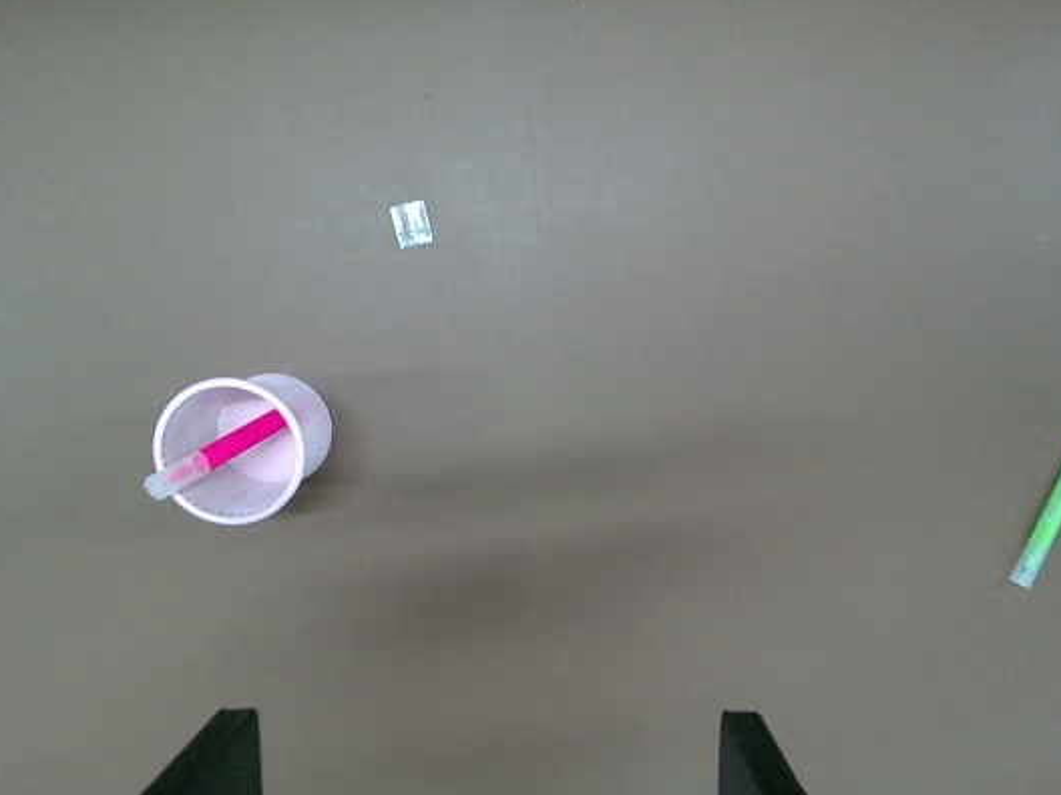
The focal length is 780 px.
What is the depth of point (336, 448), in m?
0.570
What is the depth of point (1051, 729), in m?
0.645
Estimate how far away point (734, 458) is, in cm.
58.9
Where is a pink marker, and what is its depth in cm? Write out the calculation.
Location: (181, 474)
Edges: (149, 493), (280, 415)
Size in the image = sqrt((280 - 149)**2 + (493 - 415)**2) = 152 px
Actual size ~ 9.5 cm
Distance = focal length * actual size / size in the image = 780 * 9.5 / 152 = 48.8 cm
